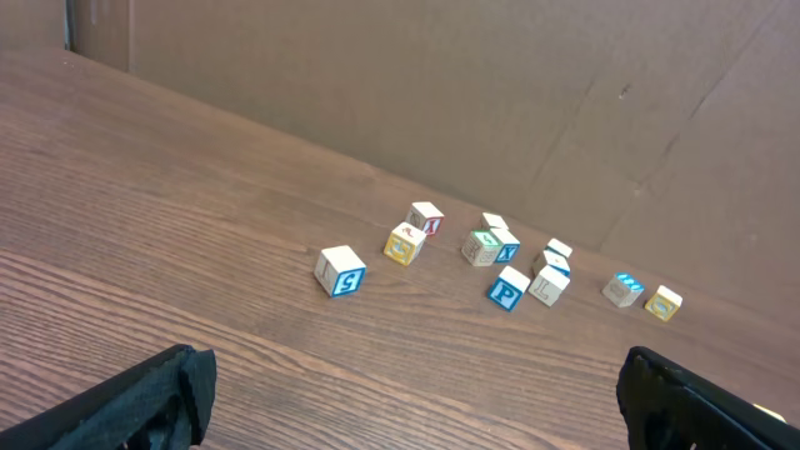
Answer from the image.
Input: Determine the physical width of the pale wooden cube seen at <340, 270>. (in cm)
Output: 4.0 centimetres
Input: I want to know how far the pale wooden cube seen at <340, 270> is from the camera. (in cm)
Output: 34.1 centimetres
